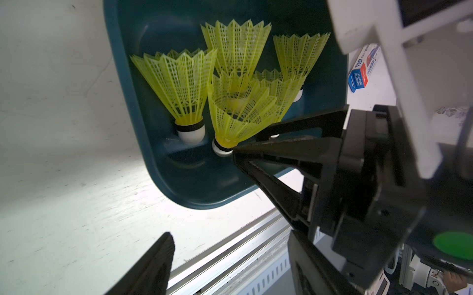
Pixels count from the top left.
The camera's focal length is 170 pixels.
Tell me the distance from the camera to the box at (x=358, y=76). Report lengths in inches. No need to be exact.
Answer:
13 inches.
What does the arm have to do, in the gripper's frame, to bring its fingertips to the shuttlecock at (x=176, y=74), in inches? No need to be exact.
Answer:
Left: 2 inches, then up: 3 inches, then forward: 3 inches.
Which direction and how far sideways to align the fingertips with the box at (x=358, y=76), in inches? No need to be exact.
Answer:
Right: 10 inches.
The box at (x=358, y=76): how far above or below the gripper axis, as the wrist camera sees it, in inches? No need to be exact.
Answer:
Up: 2 inches.
